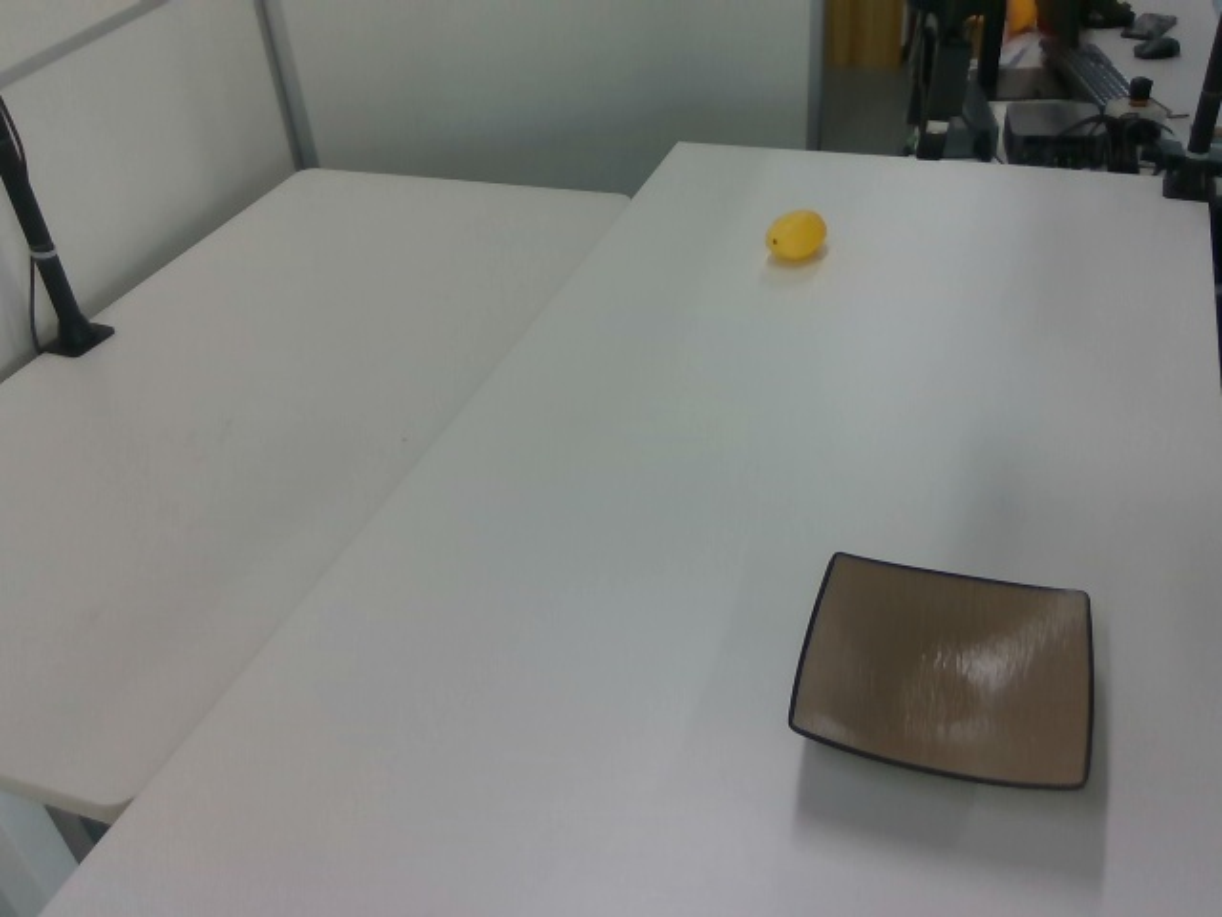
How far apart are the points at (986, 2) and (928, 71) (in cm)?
6.8
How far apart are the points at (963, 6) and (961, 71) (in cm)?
5.3
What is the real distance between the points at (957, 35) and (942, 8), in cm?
2.5
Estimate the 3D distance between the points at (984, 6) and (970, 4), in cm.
1.4
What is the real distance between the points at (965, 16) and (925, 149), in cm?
10.8
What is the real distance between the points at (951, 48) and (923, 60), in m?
0.046
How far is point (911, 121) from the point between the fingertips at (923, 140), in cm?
4.4
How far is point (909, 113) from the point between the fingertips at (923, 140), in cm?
4.5
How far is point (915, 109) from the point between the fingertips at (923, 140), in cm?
4.6
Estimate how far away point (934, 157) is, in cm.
99.2
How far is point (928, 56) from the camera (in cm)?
97.6
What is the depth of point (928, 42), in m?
0.973
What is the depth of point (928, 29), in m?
0.989
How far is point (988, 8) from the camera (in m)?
0.947
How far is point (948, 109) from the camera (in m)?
0.951
